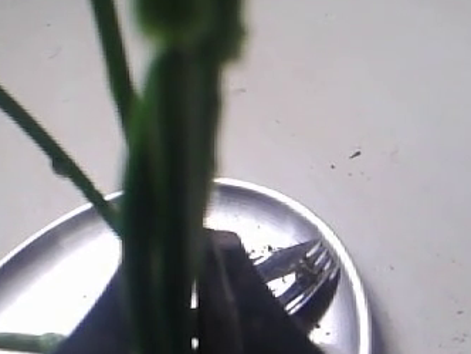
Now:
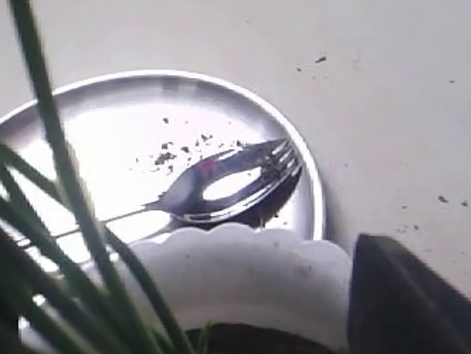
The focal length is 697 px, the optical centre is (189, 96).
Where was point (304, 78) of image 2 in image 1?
[339, 175]
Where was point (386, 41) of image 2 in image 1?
[423, 130]
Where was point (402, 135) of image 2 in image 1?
[449, 230]
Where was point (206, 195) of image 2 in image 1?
hidden
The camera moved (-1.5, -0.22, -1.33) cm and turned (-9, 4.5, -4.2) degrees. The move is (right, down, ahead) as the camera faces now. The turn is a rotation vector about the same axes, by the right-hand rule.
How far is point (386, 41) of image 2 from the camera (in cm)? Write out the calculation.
Match in image 1: (423, 130)
Lens distortion: small
Corrected for the turn = (423, 130) rotated by (9, -4.5, 4.2) degrees = (365, 36)
Shift in x = 365 - 386 = -21 px
Pixels from centre = 365 - 189 = 176 px
Depth = (focal length * move right - pixels from centre * move ahead) / shift = (697 * (-1.5) - 176 * (-1.33)) / (-21) = (-1045.5 - (-234.08)) / (-21) = -811.42 / (-21) = 38.6 cm
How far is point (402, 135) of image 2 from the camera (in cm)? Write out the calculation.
Match in image 1: (449, 230)
Lens distortion: small
Corrected for the turn = (449, 230) rotated by (9, -4.5, 4.2) degrees = (378, 133)
Shift in x = 378 - 402 = -24 px
Pixels from centre = 378 - 189 = 189 px
Depth = (focal length * move right - pixels from centre * move ahead) / shift = (697 * (-1.5) - 189 * (-1.33)) / (-24) = (-1045.5 - (-251.37)) / (-24) = -794.13 / (-24) = 33.1 cm
